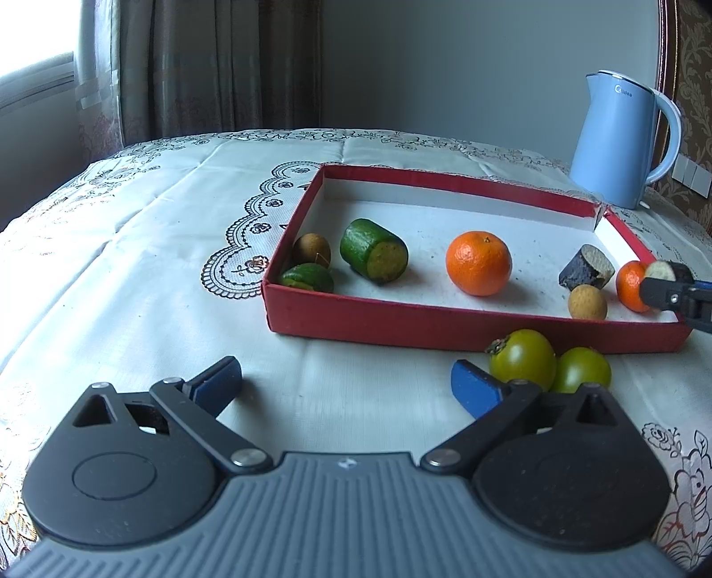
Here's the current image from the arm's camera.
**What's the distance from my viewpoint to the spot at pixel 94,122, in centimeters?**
54.8

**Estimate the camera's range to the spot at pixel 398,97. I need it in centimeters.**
108.5

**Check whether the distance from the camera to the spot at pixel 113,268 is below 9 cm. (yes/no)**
no

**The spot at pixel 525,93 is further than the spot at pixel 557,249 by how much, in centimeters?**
62.2

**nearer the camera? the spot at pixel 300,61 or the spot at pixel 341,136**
spot at pixel 341,136

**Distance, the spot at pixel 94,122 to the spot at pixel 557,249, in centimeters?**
92.0

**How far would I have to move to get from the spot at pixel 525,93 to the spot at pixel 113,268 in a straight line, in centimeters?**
122.9

